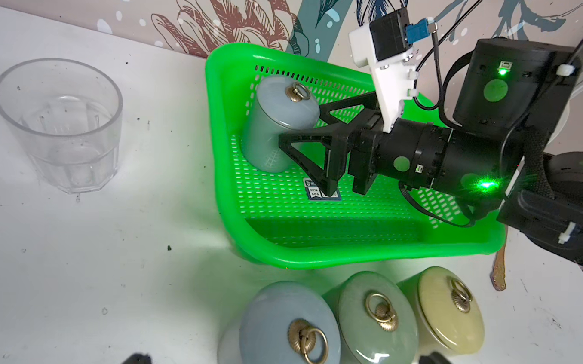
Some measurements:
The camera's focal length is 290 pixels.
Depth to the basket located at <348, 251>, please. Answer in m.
0.254 metres.
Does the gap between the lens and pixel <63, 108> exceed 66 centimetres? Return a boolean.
False
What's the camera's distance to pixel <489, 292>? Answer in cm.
44.2 centimetres.
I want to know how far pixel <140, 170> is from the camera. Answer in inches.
12.5 inches.
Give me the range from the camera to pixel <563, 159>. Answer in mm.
220 millimetres.
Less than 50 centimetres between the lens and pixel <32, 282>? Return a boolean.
True
